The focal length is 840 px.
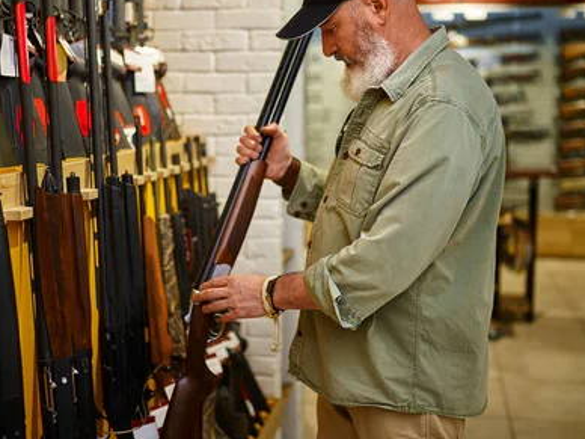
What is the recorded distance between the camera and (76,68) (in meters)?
2.29

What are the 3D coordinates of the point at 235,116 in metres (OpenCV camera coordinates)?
(-0.22, -0.41, 3.30)

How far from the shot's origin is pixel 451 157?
1.72 meters

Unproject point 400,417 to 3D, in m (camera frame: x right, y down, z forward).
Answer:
(0.24, 0.44, 1.90)

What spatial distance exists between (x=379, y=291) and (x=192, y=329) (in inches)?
20.9

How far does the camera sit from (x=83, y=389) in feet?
6.22

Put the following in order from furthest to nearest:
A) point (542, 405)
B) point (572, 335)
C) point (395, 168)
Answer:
point (572, 335) → point (542, 405) → point (395, 168)

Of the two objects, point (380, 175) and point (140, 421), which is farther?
point (140, 421)

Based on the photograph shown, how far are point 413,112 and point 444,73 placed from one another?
118 mm

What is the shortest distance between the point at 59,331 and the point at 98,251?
1.09 ft

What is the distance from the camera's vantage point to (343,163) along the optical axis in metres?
2.01

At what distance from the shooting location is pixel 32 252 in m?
1.84

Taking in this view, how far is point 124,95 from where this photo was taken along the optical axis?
104 inches

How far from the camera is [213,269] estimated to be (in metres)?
2.08

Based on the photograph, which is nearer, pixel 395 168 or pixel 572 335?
pixel 395 168

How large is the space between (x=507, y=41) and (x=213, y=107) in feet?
19.0

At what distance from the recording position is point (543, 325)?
6190mm

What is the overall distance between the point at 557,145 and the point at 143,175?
7.03 meters

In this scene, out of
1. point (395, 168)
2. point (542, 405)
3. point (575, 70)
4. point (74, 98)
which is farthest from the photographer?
point (575, 70)

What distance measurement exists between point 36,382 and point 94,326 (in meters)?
0.41

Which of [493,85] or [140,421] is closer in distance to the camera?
[140,421]

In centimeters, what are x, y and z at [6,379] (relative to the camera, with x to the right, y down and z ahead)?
(-55, 31, 161)

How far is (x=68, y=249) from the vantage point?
184cm
